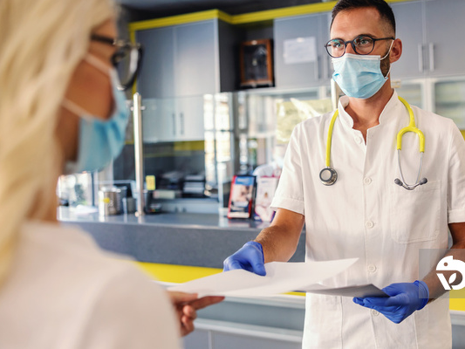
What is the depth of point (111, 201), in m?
3.36
